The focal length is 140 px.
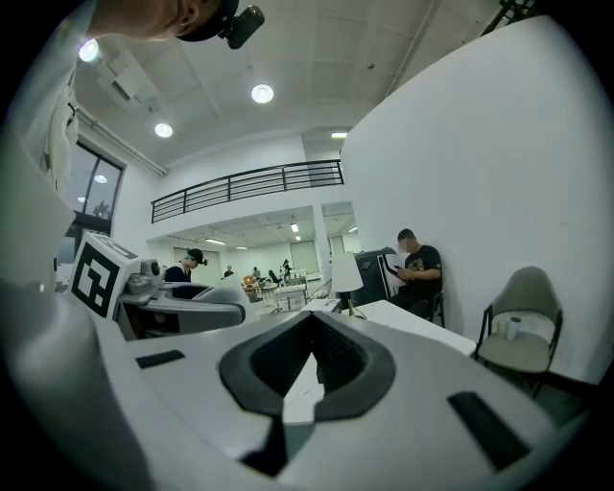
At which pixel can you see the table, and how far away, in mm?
(402,322), 580 mm

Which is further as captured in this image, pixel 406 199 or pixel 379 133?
pixel 379 133

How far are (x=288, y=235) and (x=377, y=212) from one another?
433.7 cm

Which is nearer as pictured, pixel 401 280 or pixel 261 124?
pixel 401 280

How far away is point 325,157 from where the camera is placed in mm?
5211

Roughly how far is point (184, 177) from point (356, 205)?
18.034 feet

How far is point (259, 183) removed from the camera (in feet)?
11.937

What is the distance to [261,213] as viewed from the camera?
11.090 feet

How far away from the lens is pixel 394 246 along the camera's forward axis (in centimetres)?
197.4

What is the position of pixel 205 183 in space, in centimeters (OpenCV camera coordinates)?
(-308.5, -174.9, 357.5)

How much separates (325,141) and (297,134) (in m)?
1.762

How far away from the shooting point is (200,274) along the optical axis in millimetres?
5666

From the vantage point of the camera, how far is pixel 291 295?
3328 mm

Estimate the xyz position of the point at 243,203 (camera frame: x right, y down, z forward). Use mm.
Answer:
(-1686, -982, 3396)

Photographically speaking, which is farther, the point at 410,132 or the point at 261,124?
the point at 261,124

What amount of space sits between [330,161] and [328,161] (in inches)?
2.17

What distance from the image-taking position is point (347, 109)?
12.738 feet

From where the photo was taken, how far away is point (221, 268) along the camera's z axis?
6.328 meters
